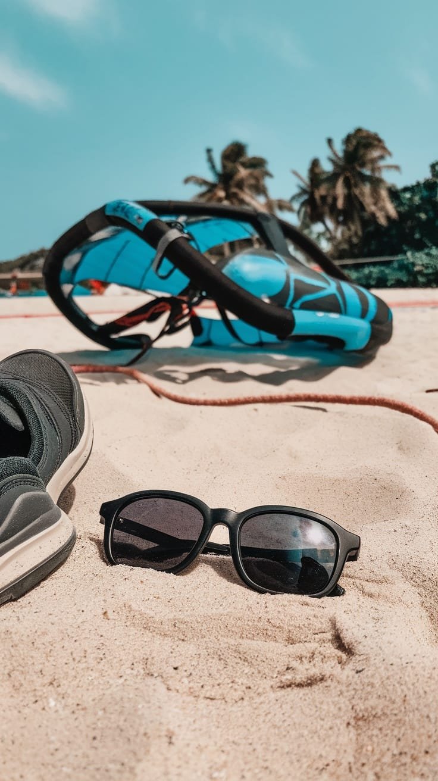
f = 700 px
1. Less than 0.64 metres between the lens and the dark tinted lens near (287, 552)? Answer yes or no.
yes
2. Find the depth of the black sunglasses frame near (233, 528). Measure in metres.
I'd say 0.381 metres.
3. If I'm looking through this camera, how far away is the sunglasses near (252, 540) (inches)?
Close to 15.0 inches.
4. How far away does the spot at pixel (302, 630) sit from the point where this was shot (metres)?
About 0.325 metres from the camera.
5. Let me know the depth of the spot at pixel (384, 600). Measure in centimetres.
About 34.9 centimetres from the camera.
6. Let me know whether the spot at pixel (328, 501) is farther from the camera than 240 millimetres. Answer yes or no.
yes
